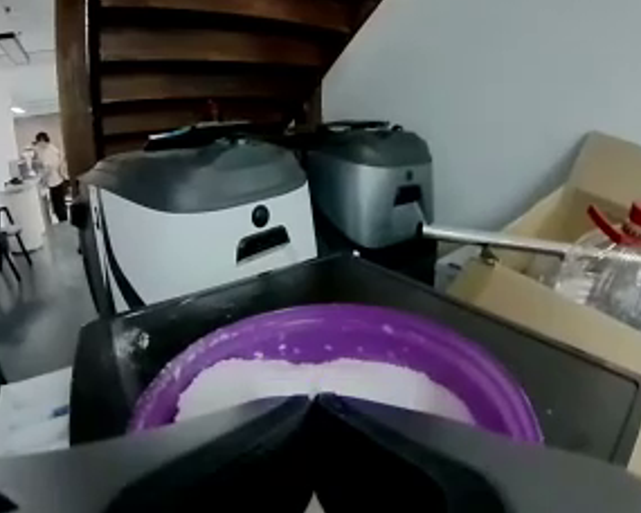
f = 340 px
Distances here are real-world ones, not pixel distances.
Euclidean distance the spot at (55, 160) to the spot at (608, 50)	5718 mm
distance from camera to the bowl located at (349, 345)	195 mm
depth to the spot at (495, 12)	1037 mm
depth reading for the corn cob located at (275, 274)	Not in view
